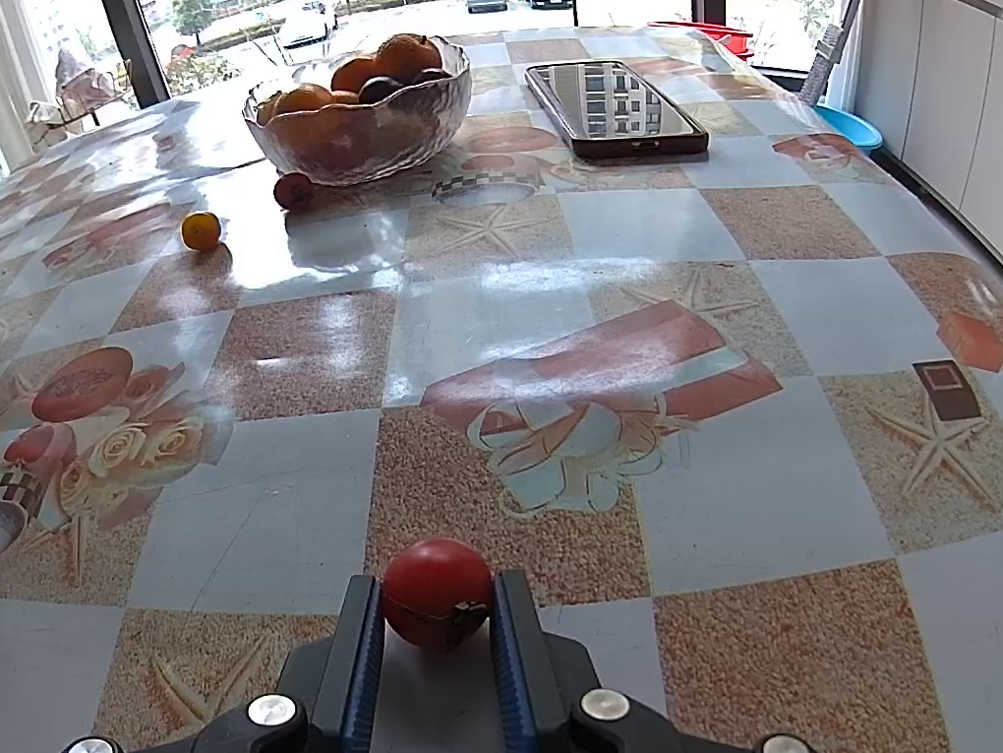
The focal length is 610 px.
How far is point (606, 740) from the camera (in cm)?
7.1
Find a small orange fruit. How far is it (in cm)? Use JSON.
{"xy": [406, 52], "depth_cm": 28.2}
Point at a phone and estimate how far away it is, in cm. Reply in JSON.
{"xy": [603, 105], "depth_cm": 29.6}
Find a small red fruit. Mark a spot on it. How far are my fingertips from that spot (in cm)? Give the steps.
Where the fingertips would meet: pixel (436, 610), depth ≈ 12.9 cm
Small red fruit: pixel (439, 581), depth ≈ 11.4 cm
Forward = object depth - fingertip depth = 11.4 - 12.9 = -1.5 cm
Right of the fingertips ≈ 0.0 cm
Down from the fingertips ≈ -1.0 cm
Total distance = √(forward² + right² + down²) = √((-1.5)² + 0.0² + (-1.0)²) = 1.8 cm
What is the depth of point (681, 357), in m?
0.169
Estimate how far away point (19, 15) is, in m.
1.108
